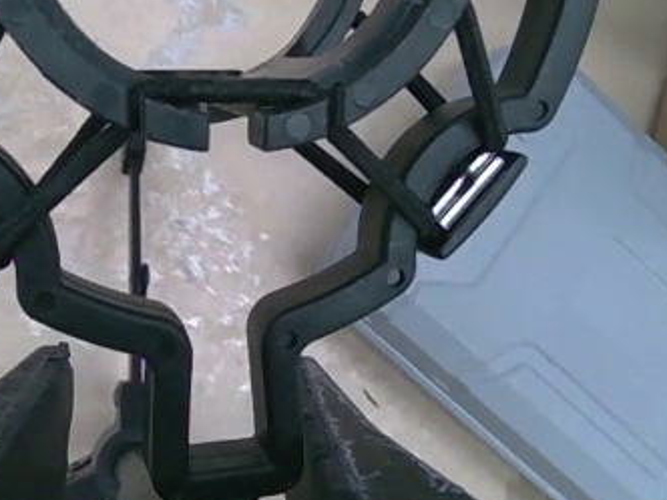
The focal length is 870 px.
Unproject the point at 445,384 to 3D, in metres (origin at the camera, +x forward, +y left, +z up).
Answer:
(0.298, -0.036, -0.045)

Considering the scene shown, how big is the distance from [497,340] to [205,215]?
10.9 cm

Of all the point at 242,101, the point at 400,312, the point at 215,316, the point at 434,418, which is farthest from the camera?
the point at 434,418

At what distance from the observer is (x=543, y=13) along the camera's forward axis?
0.405 feet

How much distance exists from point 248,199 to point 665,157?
150mm

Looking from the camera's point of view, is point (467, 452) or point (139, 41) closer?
point (139, 41)

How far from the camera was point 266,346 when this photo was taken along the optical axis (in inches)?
4.88

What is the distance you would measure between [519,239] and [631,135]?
61 millimetres

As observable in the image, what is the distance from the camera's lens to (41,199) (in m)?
0.113

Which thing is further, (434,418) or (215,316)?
(434,418)

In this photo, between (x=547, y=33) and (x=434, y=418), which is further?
(x=434, y=418)

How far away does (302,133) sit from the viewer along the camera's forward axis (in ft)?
0.400

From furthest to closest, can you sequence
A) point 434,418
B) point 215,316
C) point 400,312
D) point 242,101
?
point 434,418 > point 215,316 > point 400,312 > point 242,101

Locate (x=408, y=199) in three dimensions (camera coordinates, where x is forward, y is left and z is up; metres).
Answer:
(0.122, -0.010, 0.007)

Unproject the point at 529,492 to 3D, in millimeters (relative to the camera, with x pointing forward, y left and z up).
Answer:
(342, -73, -92)

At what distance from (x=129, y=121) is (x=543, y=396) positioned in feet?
0.704

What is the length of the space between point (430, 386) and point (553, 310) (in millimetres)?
48

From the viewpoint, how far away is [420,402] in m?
0.330

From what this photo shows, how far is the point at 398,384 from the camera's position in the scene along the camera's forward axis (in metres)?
0.327

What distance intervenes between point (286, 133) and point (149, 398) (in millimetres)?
42

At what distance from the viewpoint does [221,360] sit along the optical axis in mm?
306

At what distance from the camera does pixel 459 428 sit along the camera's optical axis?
0.334 m

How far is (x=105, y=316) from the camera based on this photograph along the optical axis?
0.119 meters
